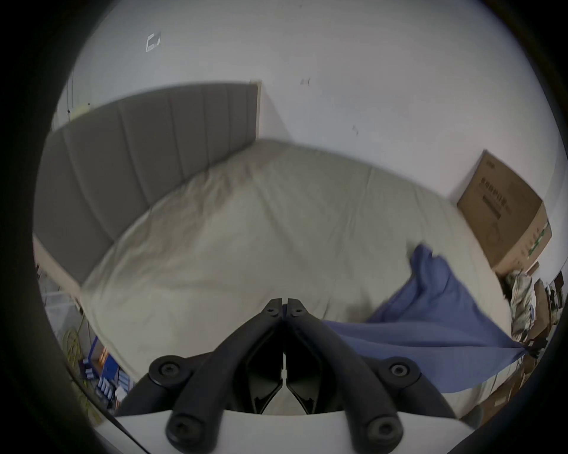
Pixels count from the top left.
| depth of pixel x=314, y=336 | 2.6 in |
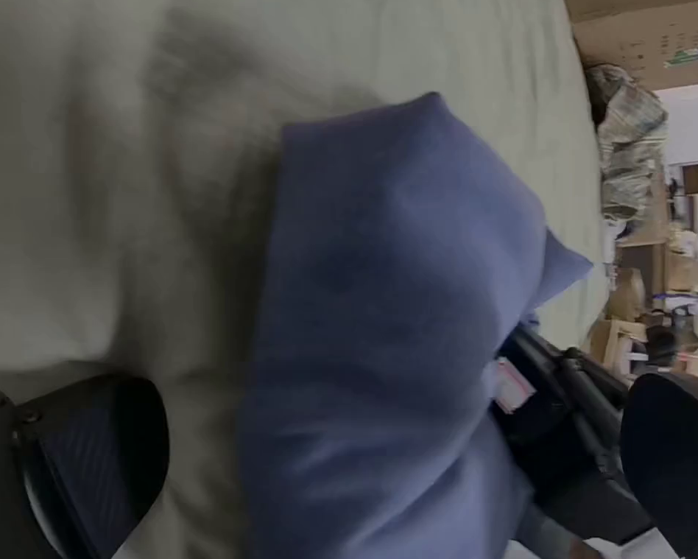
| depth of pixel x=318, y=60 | 4.7 in |
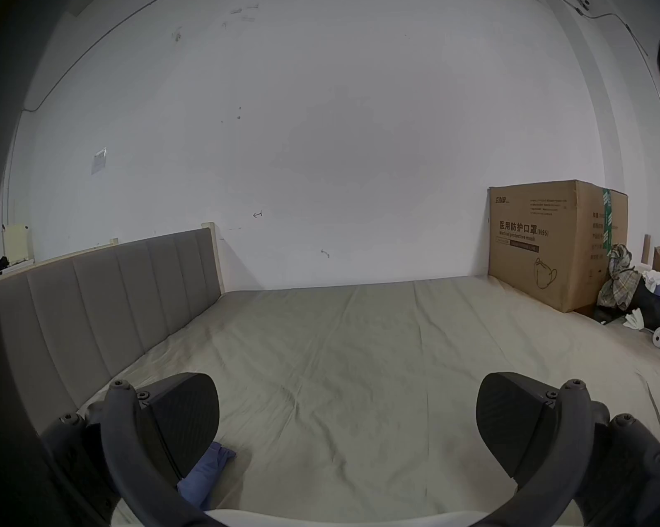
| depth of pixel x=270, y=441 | 12.8 in |
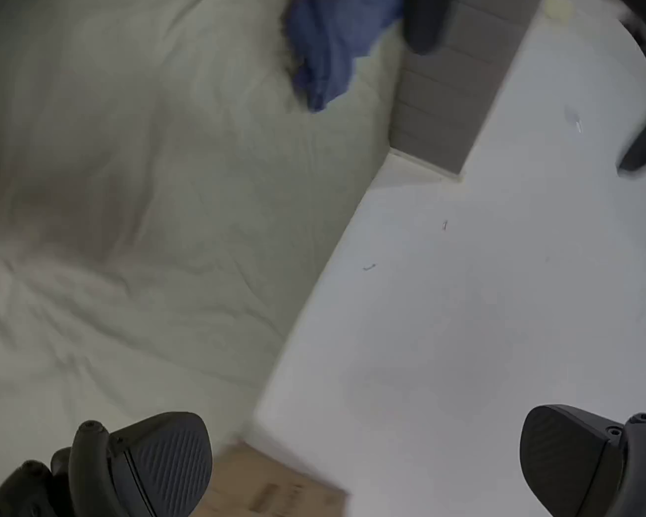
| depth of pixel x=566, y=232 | 43.2 in |
